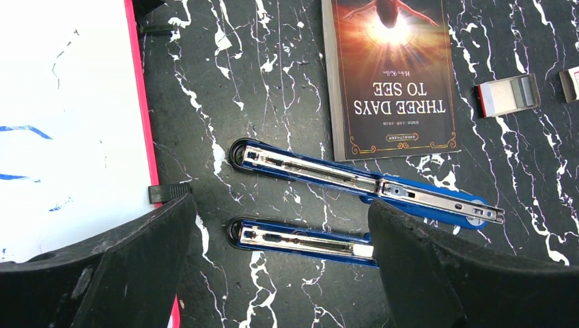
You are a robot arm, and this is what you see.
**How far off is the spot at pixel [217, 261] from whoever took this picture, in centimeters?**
It's 26.8 centimeters away.

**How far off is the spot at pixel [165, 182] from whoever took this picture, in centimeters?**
It's 26.1 centimeters away.

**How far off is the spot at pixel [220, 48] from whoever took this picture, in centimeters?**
It's 27.5 centimeters away.

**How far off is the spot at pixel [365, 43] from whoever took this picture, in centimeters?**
It's 29.1 centimeters away.

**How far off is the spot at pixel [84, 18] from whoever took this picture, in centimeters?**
It's 19.3 centimeters away.

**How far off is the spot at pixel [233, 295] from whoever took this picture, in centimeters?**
It's 26.9 centimeters away.

